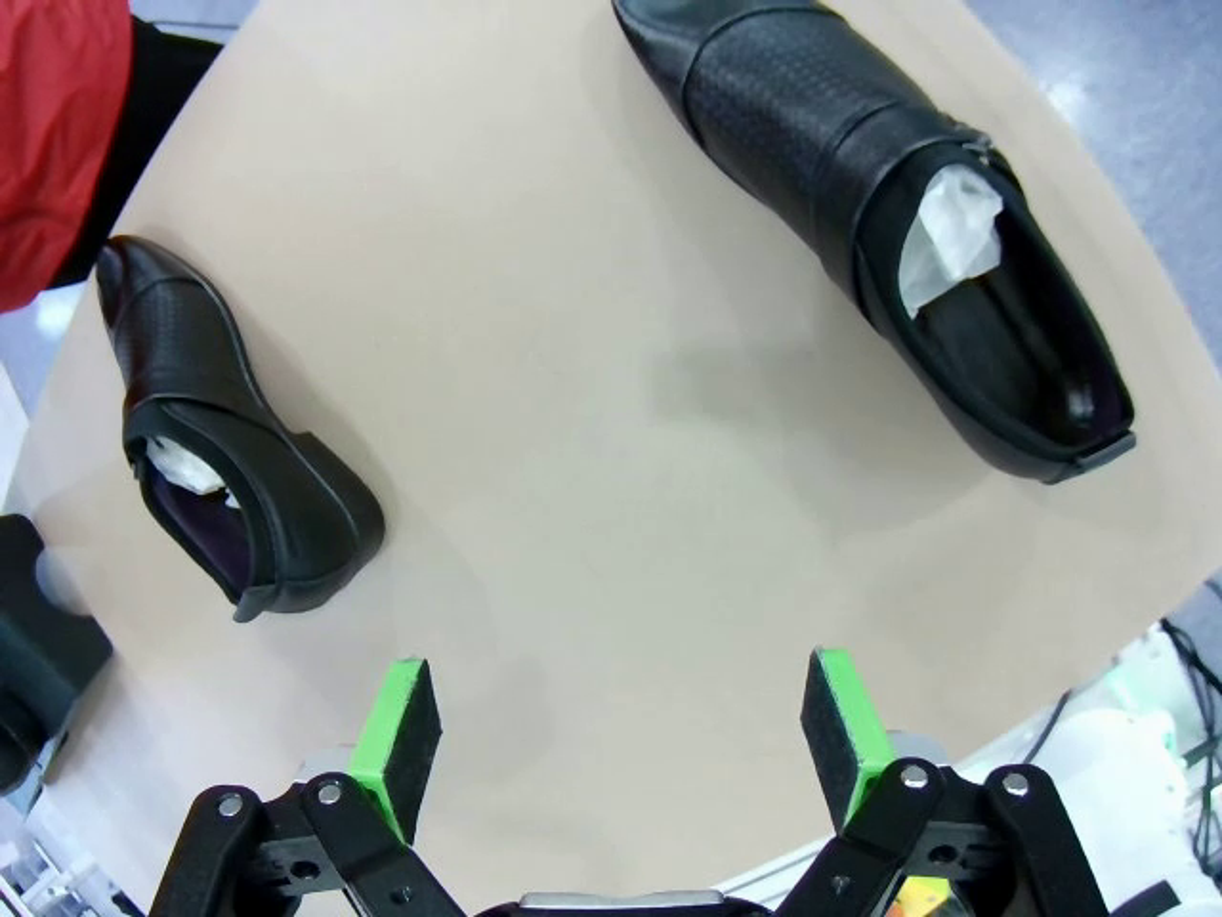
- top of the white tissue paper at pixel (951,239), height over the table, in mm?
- Approximately 89 mm
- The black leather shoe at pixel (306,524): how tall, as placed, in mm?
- Approximately 94 mm
